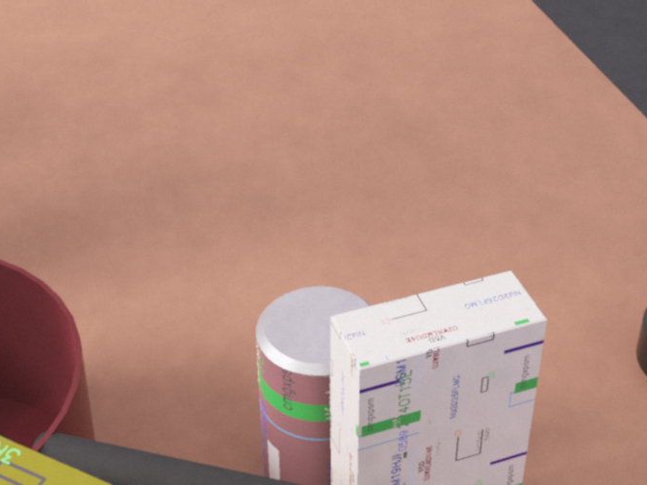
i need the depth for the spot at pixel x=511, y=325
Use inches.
approximately 22.3 inches
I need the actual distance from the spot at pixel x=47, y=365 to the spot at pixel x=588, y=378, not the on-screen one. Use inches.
approximately 13.0 inches
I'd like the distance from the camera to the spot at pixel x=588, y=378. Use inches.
approximately 30.4 inches
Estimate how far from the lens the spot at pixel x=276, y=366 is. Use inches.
approximately 24.4 inches
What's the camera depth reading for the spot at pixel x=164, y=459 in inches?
approximately 22.1 inches
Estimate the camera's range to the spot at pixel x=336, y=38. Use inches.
approximately 43.0 inches
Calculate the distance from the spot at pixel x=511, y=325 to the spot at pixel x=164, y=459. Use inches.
approximately 6.7 inches
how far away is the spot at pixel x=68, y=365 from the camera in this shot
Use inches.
approximately 26.9 inches
